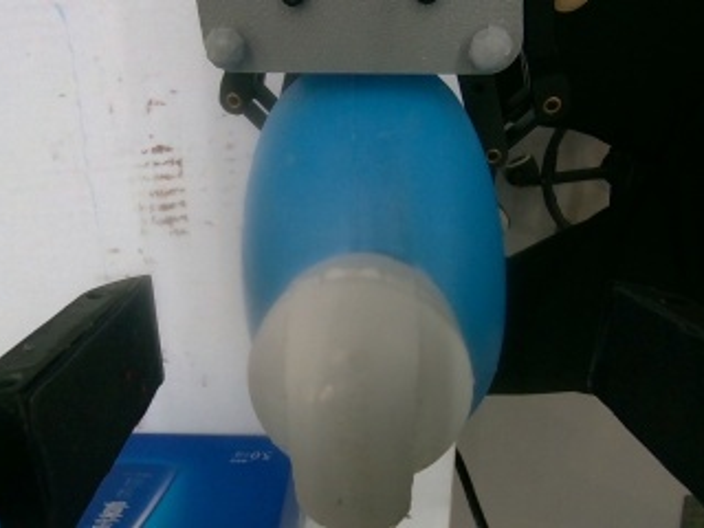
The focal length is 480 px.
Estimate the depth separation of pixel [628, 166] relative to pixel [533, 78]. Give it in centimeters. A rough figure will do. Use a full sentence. Depth-wise, pixel [628, 166] exceeds pixel [533, 78] by 43 cm.
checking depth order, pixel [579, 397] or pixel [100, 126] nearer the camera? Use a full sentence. In the comparison between pixel [579, 397] and pixel [100, 126], the closer to the camera is pixel [100, 126].
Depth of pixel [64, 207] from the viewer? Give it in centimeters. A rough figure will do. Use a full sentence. The distance from the camera to pixel [64, 207] is 38 cm.
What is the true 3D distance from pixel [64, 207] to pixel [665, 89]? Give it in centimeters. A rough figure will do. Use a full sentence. The distance separating pixel [64, 207] and pixel [665, 89] is roughly 54 cm.
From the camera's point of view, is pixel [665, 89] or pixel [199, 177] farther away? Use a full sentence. Ranking pixel [199, 177] and pixel [665, 89] by depth, the farther comes out as pixel [665, 89].
